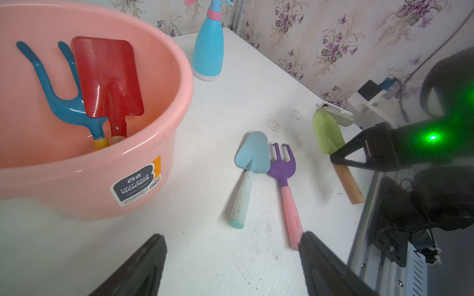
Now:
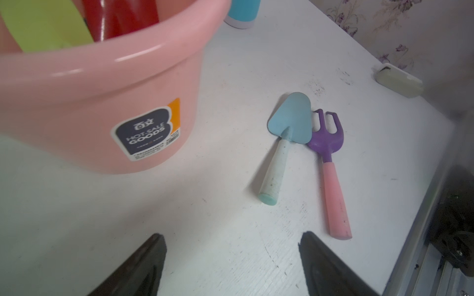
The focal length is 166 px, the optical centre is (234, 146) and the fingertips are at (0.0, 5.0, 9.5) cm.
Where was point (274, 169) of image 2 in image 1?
[241, 197]
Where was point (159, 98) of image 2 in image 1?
[146, 160]
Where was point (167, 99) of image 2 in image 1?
[152, 158]
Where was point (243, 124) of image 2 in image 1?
[214, 161]
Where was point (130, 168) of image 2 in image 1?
[119, 212]
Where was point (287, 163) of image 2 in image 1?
[253, 191]
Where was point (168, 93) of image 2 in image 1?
[153, 155]
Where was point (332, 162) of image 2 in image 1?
[288, 186]
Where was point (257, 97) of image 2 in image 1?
[225, 136]
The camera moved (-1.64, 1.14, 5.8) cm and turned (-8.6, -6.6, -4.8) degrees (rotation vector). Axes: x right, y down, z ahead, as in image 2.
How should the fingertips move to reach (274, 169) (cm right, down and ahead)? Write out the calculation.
Match in image 1: (241, 197)
Lens distortion: small
With the camera's turn undone = (241, 197) rotated by (8.6, 6.6, 4.8) degrees = (257, 172)
Parallax in x = 257 − 274 = -17 px
Pixels from centre = 257 − 234 = 23 px
Depth = (focal length × move right − pixels from centre × move ahead) ÷ parallax = (166 × (-1.64) − 23 × 5.8) ÷ (-17) = (-272.24 − 133.4) ÷ (-17) = -405.64 ÷ (-17) = 23.9 cm
Right of the camera = (x − centre x) × depth ÷ focal length = (274 − 234) × 23.9 ÷ 166 = 5.8 cm
Down from the camera = (y − centre y) × depth ÷ focal length = (169 − 146) × 23.9 ÷ 166 = 3.3 cm
Offset = (right, down, depth) − fingertips = (5.8, 3.3, 23.9) − (0.0, 5.0, 9.5) = (5.8, -1.7, 14.4) cm
Between the fingers? no
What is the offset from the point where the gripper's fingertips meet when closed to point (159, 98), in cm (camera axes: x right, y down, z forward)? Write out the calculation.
Match in image 1: (146, 160)
Lens distortion: small, but non-square pixels can throw off triangulation
Depth by eye ≈ 11.0 cm
Right of the camera ≈ -4.9 cm
Down from the camera ≈ -3.0 cm
Offset = (right, down, depth) − fingertips = (-4.9, -3.0, 11.0) − (0.0, 5.0, 9.5) = (-4.9, -8.0, 1.5) cm
Between the fingers? no
